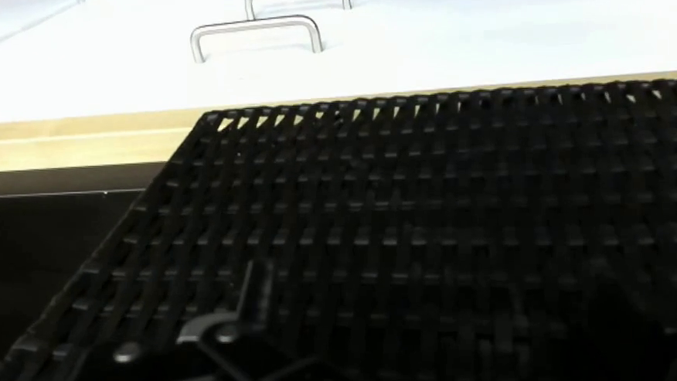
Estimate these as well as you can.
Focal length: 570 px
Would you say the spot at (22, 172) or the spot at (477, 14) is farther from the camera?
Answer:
That would be the spot at (477, 14).
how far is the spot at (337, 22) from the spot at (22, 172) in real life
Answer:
approx 306 millimeters
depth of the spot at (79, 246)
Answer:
About 406 millimeters.
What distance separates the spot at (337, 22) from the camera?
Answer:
Its depth is about 552 millimeters.
